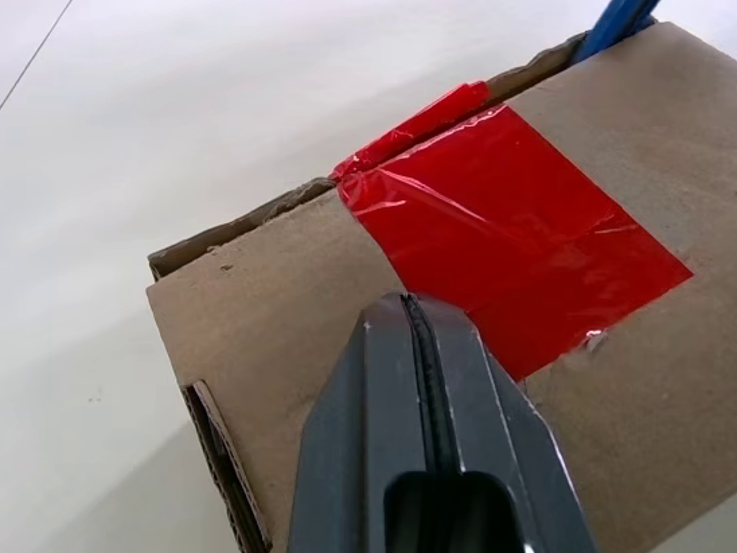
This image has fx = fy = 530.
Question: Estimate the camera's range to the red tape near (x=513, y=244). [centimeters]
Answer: Estimated at 11.1 centimeters.

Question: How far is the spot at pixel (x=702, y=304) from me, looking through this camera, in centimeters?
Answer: Maybe 9.9 centimeters.

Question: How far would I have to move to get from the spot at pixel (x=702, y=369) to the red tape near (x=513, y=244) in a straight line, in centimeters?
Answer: I get 4.1 centimeters.

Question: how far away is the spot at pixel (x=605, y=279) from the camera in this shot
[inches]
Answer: It's about 4.1 inches away.

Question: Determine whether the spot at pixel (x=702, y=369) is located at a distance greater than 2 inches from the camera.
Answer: yes

